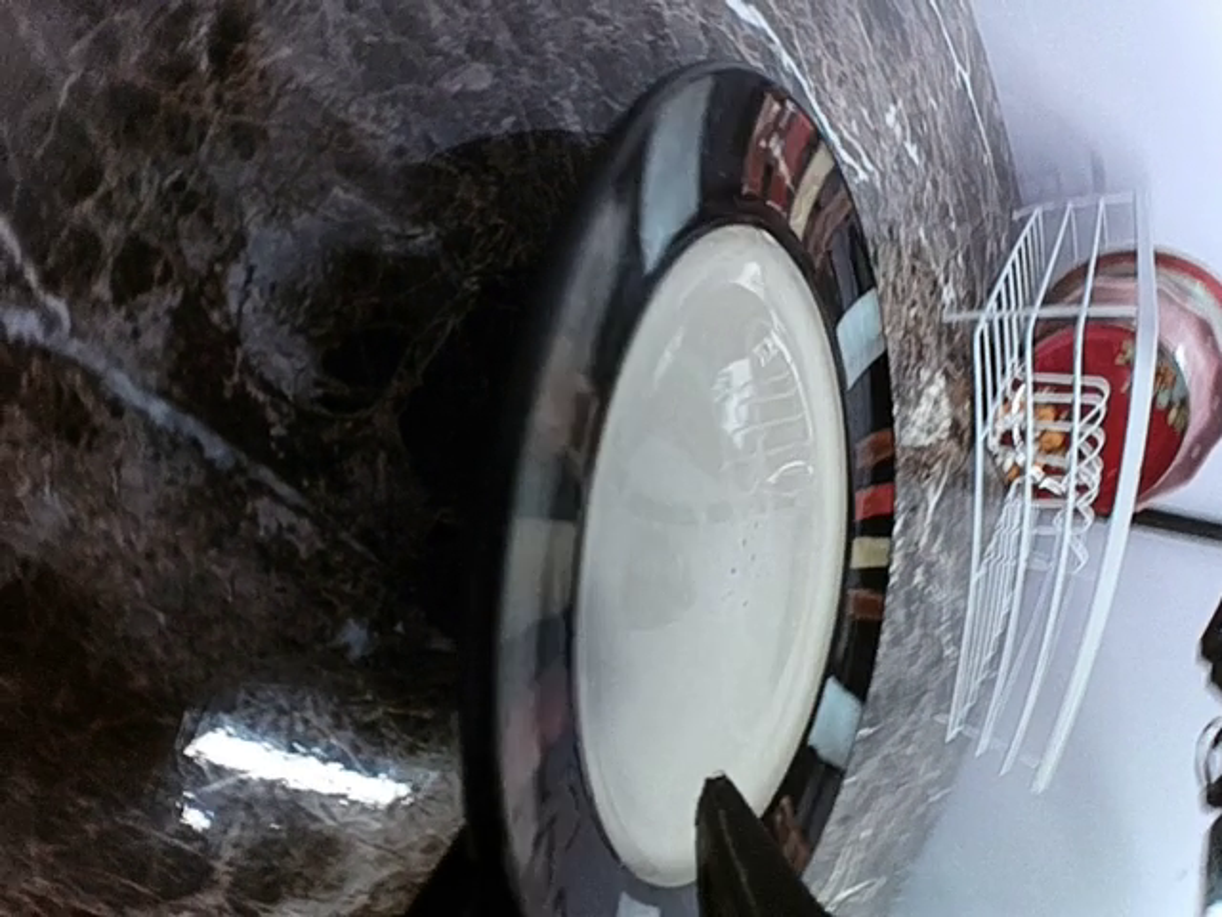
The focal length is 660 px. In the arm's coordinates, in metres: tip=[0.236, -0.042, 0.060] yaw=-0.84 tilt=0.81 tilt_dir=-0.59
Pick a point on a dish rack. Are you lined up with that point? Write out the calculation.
Dish rack: at (1033, 425)
Going straight down, the gripper lands at: (433, 687)
Offset right in the picture ≈ 0.430 m
Offset up in the picture ≈ 0.002 m
Picture right, in the arm's axes = (cos(yaw), sin(yaw)) = (cos(-0.84), sin(-0.84)) = (0.667, -0.745)
Picture up, in the arm's axes = (-sin(yaw), cos(yaw)) = (0.745, 0.667)
Move = offset right * picture right + offset up * picture up = 0.430 * (0.667, -0.745) + 0.002 * (0.745, 0.667) = (0.288, -0.319) m
Target = tip + move = (0.236, -0.042) + (0.288, -0.319) = (0.524, -0.361) m
Length of the move = sqrt(0.288^2 + (-0.319)^2) = 0.430 m
Lined up (within 0.02 m)? 0.430 >= 0.02, so no
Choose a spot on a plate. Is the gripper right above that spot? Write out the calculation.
Plate: at (676, 625)
Going straight down, the gripper lands at: (433, 687)
Offset right in the picture ≈ 0.050 m
Offset up in the picture ≈ 0.003 m
Picture right, in the arm's axes = (cos(yaw), sin(yaw)) = (cos(-0.84), sin(-0.84)) = (0.667, -0.745)
Picture up, in the arm's axes = (-sin(yaw), cos(yaw)) = (0.745, 0.667)
Move = offset right * picture right + offset up * picture up = 0.050 * (0.667, -0.745) + 0.003 * (0.745, 0.667) = (0.036, -0.035) m
Target = tip + move = (0.236, -0.042) + (0.036, -0.035) = (0.272, -0.077) m
Length of the move = sqrt(0.036^2 + (-0.035)^2) = 0.050 m
Lined up (within 0.02 m)? 0.050 >= 0.02, so no
